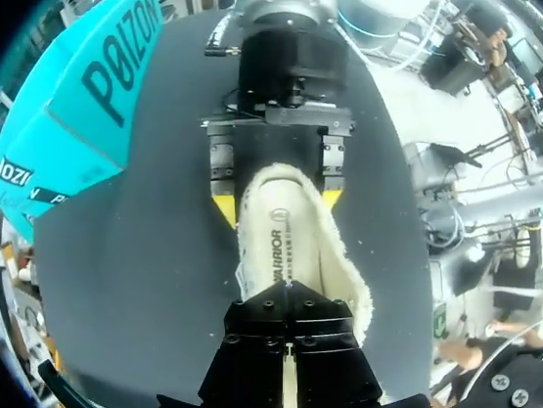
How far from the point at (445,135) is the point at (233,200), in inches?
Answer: ~73.9 inches.
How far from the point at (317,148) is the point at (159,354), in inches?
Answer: ~12.7 inches.
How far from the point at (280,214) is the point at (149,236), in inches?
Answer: ~6.0 inches.
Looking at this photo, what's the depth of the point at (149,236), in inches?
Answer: ~8.1 inches.
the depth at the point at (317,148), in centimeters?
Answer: ~24.0 centimeters.
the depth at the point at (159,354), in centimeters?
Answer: ~17.4 centimeters.
